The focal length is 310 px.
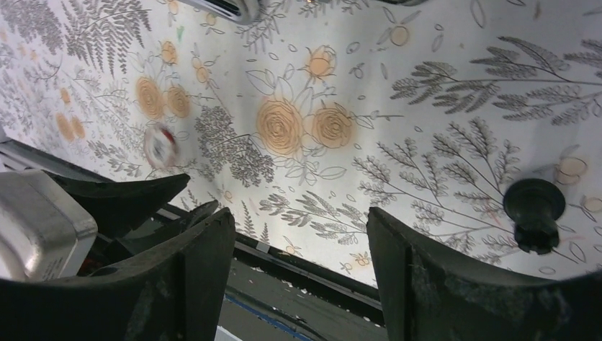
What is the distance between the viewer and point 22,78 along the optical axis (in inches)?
16.87

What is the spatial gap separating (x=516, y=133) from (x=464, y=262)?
3.81 inches

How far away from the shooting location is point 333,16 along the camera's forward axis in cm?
17.0

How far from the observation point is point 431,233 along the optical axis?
0.609 ft

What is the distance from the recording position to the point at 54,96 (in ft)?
1.299

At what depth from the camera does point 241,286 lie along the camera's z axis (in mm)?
320

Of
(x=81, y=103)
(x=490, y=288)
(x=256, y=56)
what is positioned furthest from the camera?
(x=81, y=103)

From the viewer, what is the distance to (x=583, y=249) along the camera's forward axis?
0.146m

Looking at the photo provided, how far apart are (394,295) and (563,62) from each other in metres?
0.117

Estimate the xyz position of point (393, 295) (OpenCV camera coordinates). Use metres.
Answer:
(0.031, 0.042, 0.104)

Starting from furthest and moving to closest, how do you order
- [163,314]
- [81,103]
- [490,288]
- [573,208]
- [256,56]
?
1. [81,103]
2. [256,56]
3. [573,208]
4. [163,314]
5. [490,288]

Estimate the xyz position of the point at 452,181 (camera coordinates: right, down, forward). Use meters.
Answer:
(0.082, 0.006, 0.168)

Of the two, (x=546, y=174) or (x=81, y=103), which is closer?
(x=546, y=174)

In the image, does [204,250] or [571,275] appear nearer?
[204,250]

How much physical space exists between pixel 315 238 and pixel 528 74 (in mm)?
166

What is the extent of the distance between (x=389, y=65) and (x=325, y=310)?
201 mm

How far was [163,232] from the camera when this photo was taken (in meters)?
0.211

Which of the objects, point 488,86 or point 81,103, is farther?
point 81,103

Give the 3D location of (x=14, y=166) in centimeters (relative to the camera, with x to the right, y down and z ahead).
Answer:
(-53.9, -0.8, 58.2)

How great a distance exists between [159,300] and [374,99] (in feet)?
0.476

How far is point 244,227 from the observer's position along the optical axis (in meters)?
0.282

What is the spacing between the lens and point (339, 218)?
0.219 meters

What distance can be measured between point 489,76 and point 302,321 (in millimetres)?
247
